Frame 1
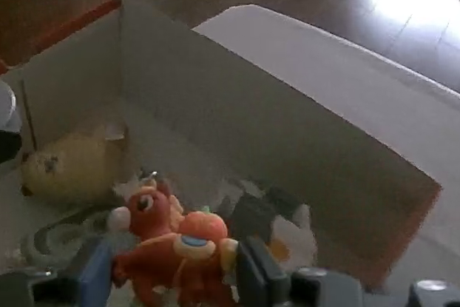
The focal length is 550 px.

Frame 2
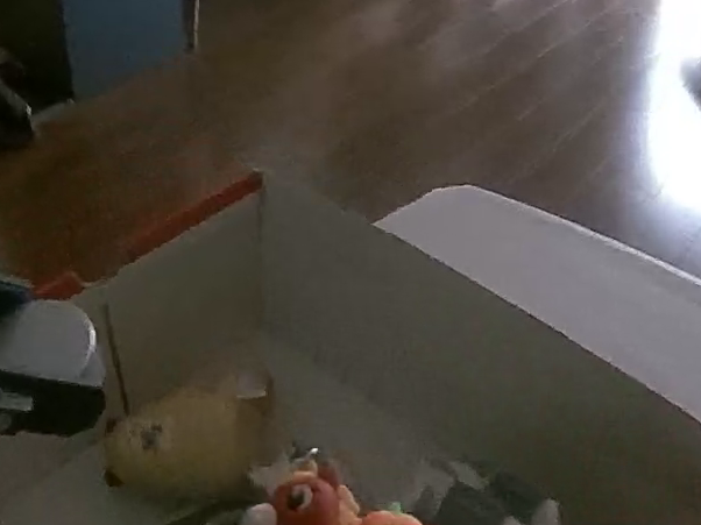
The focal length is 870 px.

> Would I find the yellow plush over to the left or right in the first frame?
Left.
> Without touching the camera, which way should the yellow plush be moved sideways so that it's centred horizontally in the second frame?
Right.
